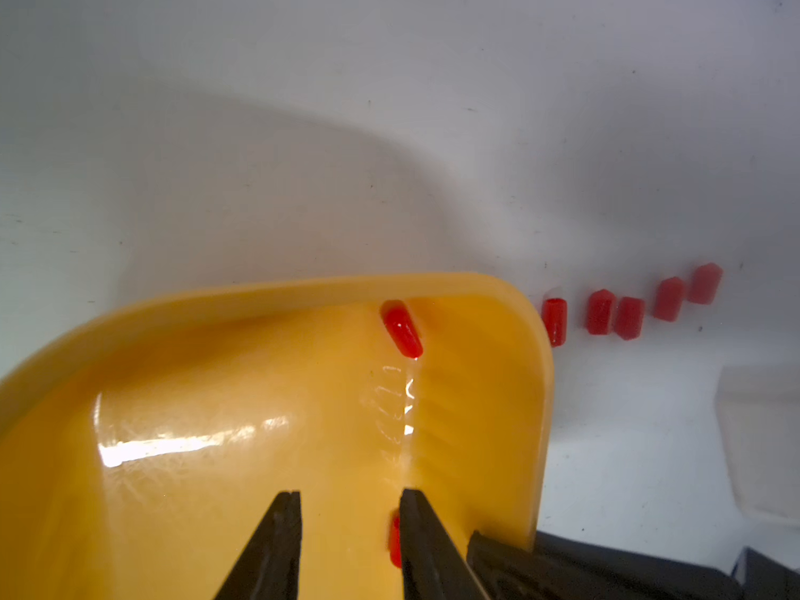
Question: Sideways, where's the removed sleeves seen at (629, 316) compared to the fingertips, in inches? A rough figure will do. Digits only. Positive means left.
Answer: -6

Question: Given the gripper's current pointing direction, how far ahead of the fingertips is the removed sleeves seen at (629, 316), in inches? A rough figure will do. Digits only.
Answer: 5

